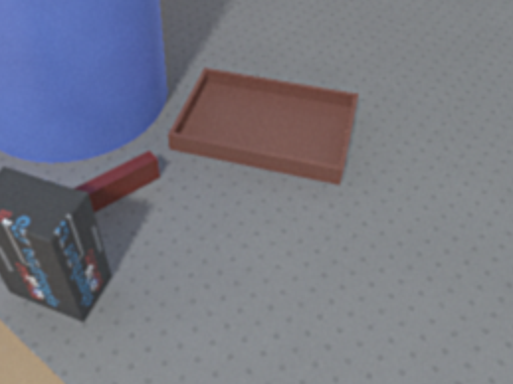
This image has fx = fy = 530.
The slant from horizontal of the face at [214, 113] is 0°.
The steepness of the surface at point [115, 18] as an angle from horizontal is 89°.
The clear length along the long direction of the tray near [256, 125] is 9.3 cm.
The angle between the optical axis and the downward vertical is 41°.
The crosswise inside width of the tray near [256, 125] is 6.1 cm.
